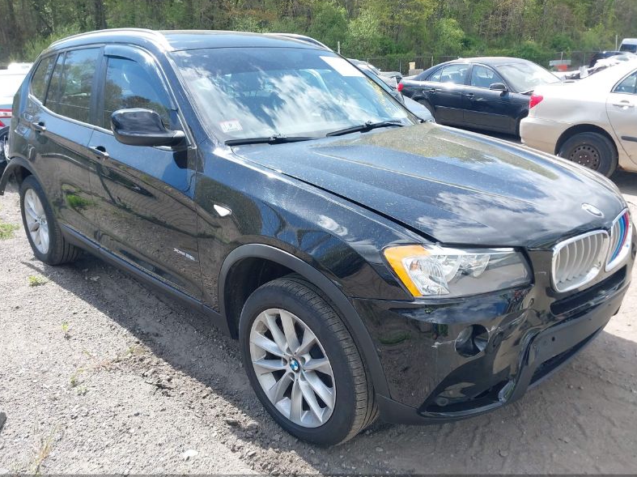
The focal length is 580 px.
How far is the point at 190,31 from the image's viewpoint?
12.8 ft

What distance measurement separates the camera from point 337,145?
3.20 m

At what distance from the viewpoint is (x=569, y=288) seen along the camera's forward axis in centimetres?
251

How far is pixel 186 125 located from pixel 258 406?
5.15 ft

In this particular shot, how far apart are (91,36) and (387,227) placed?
312 cm

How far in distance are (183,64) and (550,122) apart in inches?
217

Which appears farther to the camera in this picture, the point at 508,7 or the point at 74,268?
the point at 508,7

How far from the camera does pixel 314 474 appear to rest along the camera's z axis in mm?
2660

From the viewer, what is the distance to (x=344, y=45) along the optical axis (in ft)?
116

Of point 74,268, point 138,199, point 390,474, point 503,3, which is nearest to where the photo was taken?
point 390,474

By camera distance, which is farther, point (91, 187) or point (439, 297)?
point (91, 187)

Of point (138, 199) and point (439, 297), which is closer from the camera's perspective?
point (439, 297)

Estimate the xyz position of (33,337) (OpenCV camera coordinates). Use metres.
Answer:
(-1.93, 0.67, 3.94)

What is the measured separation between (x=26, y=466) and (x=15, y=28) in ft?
133

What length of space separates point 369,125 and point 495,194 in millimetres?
1222

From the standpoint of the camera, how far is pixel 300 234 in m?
2.52

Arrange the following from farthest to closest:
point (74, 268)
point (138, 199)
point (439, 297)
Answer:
point (74, 268) → point (138, 199) → point (439, 297)

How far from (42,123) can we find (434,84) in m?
7.93

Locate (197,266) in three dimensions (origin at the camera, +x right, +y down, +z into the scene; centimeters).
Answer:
(-66, 15, 316)

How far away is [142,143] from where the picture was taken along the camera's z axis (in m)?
3.04

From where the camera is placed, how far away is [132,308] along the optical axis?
4.33 metres

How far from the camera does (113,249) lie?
3910 mm

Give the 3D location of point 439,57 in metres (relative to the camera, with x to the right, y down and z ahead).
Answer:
(7.58, -11.35, 36.64)
